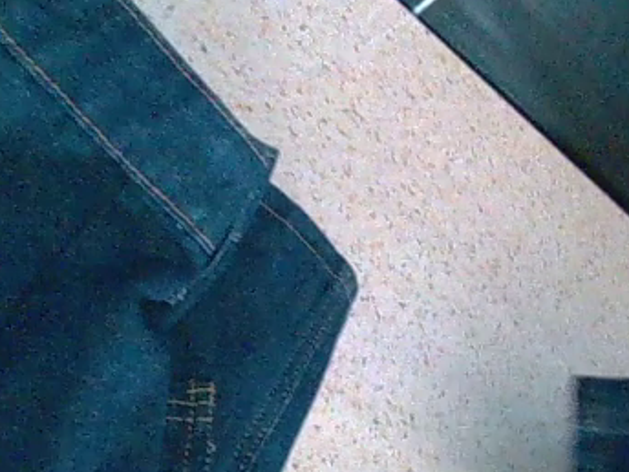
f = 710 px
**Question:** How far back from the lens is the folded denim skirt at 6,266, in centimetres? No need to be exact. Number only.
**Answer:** 23

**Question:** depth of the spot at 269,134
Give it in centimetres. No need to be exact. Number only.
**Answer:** 40

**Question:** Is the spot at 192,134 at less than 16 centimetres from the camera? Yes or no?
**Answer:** no

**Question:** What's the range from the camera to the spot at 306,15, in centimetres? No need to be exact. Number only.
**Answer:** 45

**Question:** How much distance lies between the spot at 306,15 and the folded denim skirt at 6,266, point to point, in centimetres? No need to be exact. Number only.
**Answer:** 28

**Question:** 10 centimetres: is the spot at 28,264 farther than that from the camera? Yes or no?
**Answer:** yes

